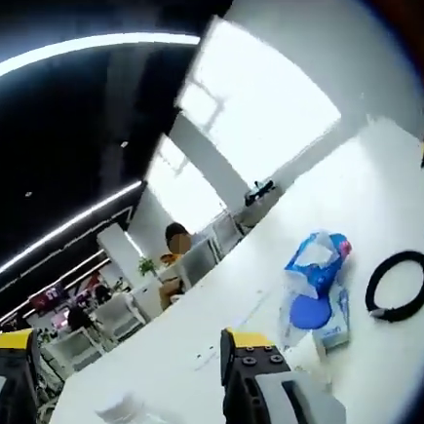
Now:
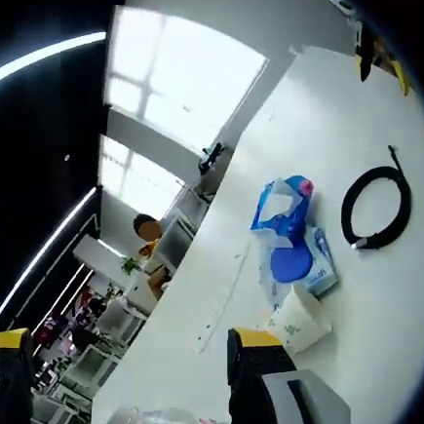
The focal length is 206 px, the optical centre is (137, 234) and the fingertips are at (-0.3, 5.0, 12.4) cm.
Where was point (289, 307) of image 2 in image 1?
[299, 351]
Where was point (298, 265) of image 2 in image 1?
[317, 316]
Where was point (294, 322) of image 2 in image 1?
[302, 364]
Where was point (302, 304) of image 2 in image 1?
[311, 352]
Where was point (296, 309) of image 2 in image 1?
[305, 354]
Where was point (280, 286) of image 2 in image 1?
[294, 330]
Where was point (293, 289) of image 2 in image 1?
[306, 336]
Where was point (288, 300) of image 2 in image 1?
[299, 345]
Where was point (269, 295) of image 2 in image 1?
[282, 336]
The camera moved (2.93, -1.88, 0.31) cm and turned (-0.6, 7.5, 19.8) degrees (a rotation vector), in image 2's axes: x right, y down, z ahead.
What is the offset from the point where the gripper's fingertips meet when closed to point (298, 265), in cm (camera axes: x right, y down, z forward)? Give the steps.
Same point in image 1: (317, 316)
Lens distortion: too large to triangulate
Estimated depth ≈ 23.6 cm
Right of the camera ≈ 24.2 cm
Down from the camera ≈ 4.7 cm
Offset = (right, down, depth) − fingertips = (24.2, 4.7, 23.6) − (-0.3, 5.0, 12.4) = (24.5, -0.3, 11.2) cm
Between the fingers? no
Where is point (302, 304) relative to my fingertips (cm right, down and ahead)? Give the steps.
Same point in image 1: (311, 352)
Lens distortion: too large to triangulate
Estimated depth ≈ 14.4 cm
Right of the camera ≈ 16.1 cm
Down from the camera ≈ 6.9 cm
Offset = (right, down, depth) − fingertips = (16.1, 6.9, 14.4) − (-0.3, 5.0, 12.4) = (16.4, 1.9, 2.0) cm
Between the fingers? no
